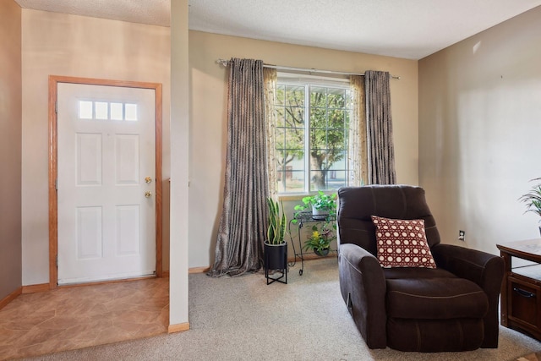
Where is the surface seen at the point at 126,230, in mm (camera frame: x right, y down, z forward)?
(-1503, 520, 2861)

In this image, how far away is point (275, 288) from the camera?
8.68 feet

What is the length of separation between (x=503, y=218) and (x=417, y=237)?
1538 millimetres

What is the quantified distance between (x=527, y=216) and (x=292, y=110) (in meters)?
2.67

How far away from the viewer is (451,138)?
3.43 meters

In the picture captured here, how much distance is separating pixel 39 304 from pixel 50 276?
1.19 ft

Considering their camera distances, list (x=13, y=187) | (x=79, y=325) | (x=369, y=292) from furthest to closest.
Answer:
(x=13, y=187)
(x=79, y=325)
(x=369, y=292)

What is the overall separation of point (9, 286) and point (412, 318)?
10.5 feet

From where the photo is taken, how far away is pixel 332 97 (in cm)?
364

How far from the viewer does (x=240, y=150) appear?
307 cm

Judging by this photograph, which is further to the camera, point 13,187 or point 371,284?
point 13,187

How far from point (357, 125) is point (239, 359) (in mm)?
2979

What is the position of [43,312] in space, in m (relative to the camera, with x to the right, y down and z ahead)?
(-1.83, 1.07, 2.22)

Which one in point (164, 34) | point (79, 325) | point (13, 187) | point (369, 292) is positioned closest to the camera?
point (369, 292)

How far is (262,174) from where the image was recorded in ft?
10.3

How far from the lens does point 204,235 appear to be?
310 centimetres

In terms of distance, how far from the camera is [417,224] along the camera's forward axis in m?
2.19

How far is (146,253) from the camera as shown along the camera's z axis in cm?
292

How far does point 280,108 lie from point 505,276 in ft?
8.75

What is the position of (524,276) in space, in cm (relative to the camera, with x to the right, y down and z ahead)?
(174, 66, 188)

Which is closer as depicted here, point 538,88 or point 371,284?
point 371,284

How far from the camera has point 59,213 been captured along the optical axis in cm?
267
